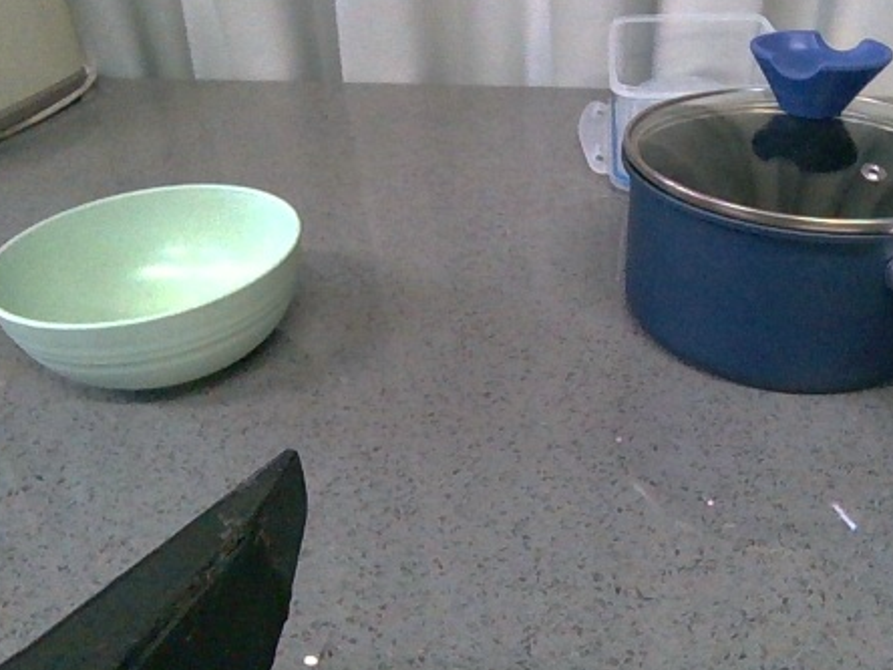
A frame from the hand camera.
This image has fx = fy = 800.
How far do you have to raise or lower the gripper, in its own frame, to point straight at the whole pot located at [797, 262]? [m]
down: 0.081

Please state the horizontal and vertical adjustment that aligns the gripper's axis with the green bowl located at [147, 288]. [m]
left: 0.221, down: 0.136

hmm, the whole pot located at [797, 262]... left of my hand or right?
right

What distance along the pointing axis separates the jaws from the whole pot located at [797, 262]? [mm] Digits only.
211

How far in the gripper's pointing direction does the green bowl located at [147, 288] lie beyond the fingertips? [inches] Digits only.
11.2

